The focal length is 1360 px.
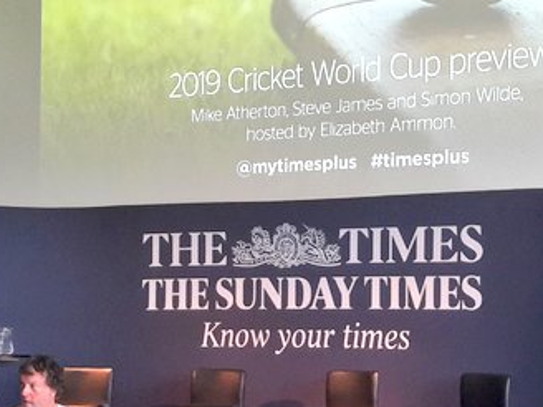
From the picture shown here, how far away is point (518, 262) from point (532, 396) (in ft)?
2.60

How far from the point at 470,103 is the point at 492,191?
0.55 metres

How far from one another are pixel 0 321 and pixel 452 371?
3.20 metres

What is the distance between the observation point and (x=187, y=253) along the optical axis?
896 cm

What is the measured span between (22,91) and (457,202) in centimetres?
337

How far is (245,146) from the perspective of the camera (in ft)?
28.9

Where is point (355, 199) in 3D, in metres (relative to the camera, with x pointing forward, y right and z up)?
(8.46, 0.52, 0.03)

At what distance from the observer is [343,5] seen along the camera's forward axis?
8.59 metres

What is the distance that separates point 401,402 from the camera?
8359 millimetres

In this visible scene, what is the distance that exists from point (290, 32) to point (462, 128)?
4.40ft

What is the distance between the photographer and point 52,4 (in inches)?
378

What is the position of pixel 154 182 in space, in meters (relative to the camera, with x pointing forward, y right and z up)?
(9.11, -0.78, 0.14)

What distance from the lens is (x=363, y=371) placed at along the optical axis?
831 centimetres

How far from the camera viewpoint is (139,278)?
9.13 meters

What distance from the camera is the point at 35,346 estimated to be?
9.35 metres

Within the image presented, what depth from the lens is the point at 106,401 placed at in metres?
8.74

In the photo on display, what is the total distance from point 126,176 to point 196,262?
79cm

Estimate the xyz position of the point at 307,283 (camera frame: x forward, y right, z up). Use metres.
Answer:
(8.68, 0.23, -0.51)
